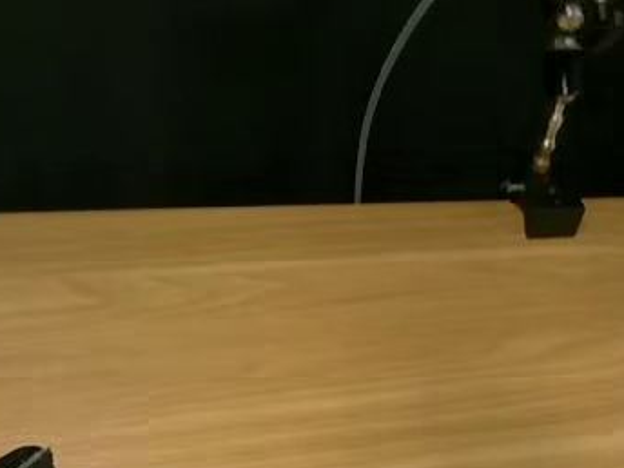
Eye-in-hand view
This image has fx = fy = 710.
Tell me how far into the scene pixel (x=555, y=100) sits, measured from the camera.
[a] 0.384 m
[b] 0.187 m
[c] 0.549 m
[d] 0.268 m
[c] 0.549 m
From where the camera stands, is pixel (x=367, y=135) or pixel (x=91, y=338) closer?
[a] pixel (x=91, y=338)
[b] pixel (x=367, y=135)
[a] pixel (x=91, y=338)
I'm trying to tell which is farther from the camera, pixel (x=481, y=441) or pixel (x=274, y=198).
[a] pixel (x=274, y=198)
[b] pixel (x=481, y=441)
[a] pixel (x=274, y=198)
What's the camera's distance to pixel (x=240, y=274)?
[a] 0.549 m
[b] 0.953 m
[a] 0.549 m
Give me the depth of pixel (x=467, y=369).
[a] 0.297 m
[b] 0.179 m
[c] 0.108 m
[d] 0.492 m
[d] 0.492 m
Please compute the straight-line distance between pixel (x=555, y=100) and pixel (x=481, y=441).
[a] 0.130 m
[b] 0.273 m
[b] 0.273 m
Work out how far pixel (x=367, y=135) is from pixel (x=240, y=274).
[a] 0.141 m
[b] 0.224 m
[b] 0.224 m
